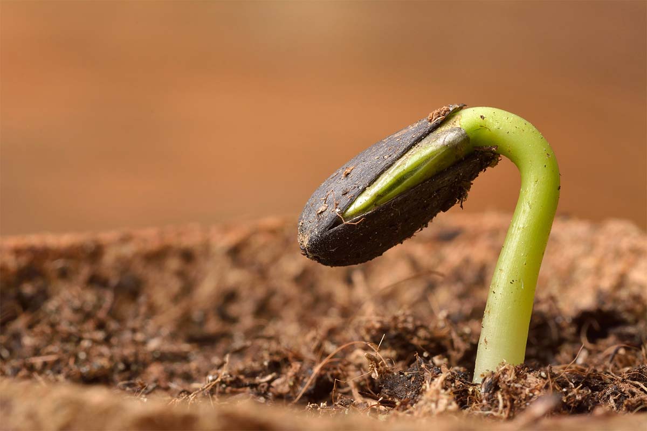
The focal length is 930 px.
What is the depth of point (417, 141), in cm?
5.2
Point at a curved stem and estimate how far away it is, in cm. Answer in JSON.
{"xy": [518, 235], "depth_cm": 5.3}
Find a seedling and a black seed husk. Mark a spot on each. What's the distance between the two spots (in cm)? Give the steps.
Seedling: pixel (433, 188), depth ~ 5.2 cm
Black seed husk: pixel (387, 216), depth ~ 5.2 cm
Difference in the image plane ~ 0.3 cm
Depth difference = 5.2 - 5.2 = 0.0 cm
Straight-line distance = sqrt(difference in the image plane**2 + depth difference**2) = sqrt(0.3**2 + 0.0**2) = 0.3 cm
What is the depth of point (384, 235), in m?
0.053
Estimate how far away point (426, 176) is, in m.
0.051
